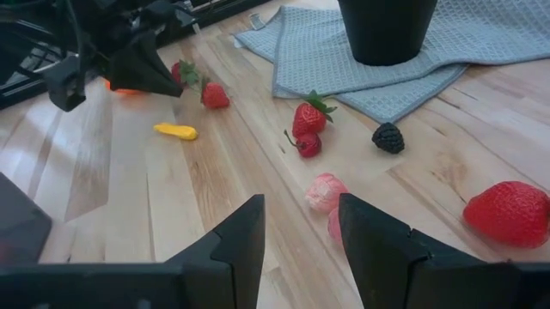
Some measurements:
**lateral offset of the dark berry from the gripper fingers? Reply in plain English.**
I'd say 3.3 inches right.

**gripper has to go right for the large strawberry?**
Yes.

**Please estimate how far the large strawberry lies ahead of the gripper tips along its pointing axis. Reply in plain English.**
I'd say 1.7 inches.

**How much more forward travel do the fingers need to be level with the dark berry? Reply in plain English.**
5.0 inches from the fingertips.

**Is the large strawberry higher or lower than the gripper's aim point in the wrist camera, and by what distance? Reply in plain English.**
Just 1.2 inches down.

